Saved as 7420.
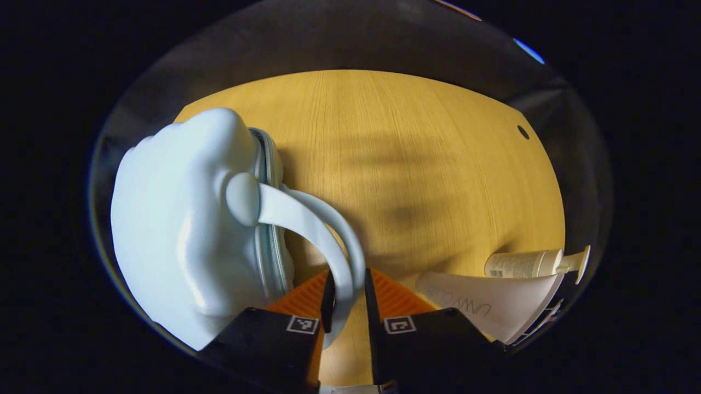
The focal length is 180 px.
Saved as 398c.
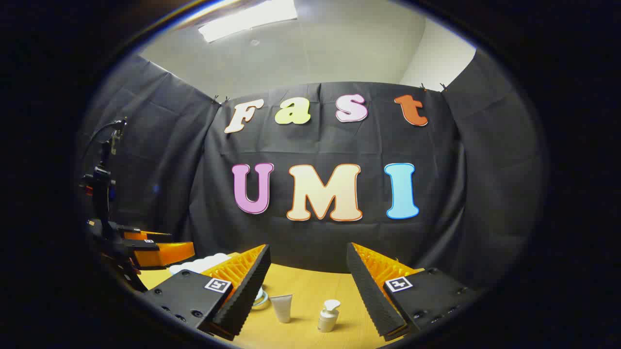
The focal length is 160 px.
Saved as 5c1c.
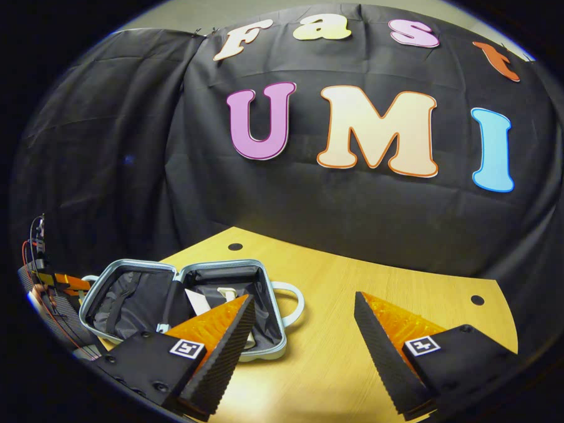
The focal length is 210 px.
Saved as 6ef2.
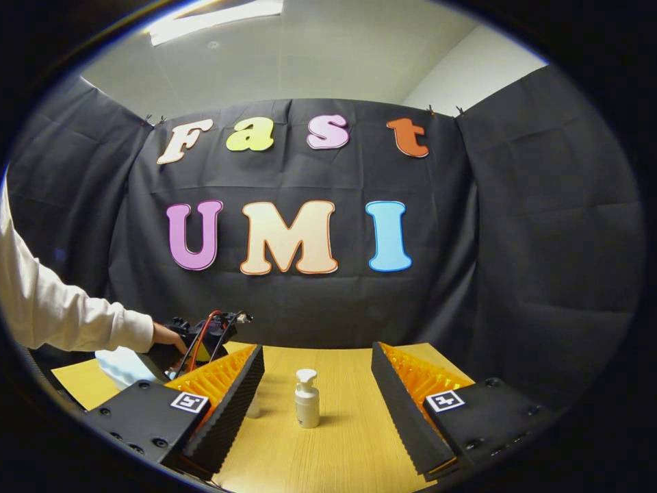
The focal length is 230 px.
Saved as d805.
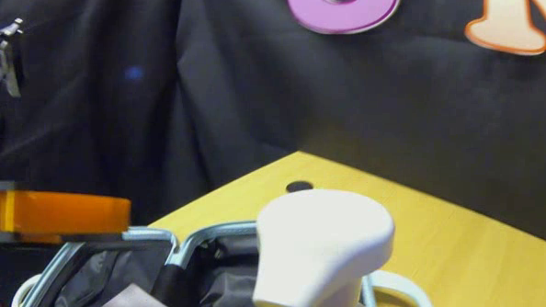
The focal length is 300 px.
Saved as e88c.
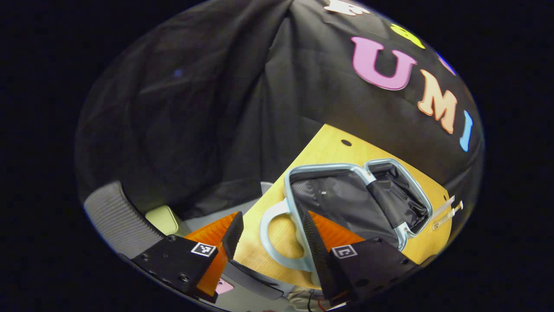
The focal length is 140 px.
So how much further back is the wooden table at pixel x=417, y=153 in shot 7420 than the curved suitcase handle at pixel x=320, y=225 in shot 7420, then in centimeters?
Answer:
13cm.
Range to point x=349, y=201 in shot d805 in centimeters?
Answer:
8cm.
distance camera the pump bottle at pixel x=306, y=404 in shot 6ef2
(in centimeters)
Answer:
30cm.
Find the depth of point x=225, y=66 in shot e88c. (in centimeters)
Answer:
43cm.
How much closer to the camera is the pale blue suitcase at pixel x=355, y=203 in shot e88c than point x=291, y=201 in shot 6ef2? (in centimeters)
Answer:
62cm.
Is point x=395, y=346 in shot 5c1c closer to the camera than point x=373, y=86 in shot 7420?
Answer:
Yep.
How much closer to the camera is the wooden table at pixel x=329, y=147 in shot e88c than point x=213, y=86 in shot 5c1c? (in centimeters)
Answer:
20cm.
